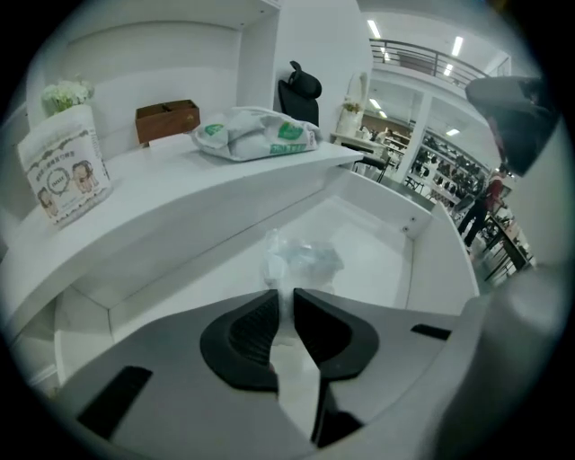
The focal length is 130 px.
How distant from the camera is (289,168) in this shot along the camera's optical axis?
0.129 m

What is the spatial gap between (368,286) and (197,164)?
25.8 centimetres

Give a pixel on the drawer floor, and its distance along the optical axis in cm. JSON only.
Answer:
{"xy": [377, 252], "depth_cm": 21.7}

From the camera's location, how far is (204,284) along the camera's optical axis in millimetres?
145

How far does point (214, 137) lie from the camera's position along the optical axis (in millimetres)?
107

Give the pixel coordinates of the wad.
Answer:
(305, 260)

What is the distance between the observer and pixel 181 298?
126 millimetres

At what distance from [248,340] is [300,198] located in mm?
281

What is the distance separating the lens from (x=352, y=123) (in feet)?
3.608

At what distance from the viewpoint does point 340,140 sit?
1160 mm

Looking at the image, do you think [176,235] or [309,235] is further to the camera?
[309,235]

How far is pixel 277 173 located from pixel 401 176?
4.625 meters

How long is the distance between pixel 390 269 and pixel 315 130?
0.257 m

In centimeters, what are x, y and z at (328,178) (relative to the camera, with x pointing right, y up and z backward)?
(11.4, 13.6, -35.2)

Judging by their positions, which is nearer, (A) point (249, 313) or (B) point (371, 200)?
(A) point (249, 313)

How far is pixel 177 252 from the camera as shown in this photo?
14.2 cm

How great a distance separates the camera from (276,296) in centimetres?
9.6

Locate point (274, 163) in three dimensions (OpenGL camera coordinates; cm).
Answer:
(-1.2, 6.4, -12.6)

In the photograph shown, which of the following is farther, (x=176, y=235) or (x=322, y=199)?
(x=322, y=199)
